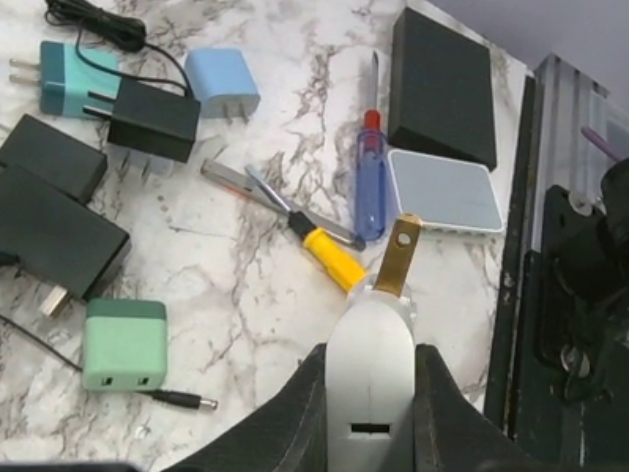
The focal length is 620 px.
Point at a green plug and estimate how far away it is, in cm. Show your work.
Location: (125, 329)
Edges: (124, 300), (124, 390)
Size in pixels = 390 - 300 = 90 px
Real size ≈ 4.8 cm
Distance = focal length · real size / size in pixels = 620 · 4.8 / 90 = 33.1 cm
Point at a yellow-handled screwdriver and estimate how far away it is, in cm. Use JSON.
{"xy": [342, 265], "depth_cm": 43.6}
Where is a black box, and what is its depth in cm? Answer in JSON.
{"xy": [440, 76], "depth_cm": 57.0}
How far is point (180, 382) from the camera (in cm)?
36.0
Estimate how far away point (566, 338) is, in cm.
52.2
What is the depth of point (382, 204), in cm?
48.1
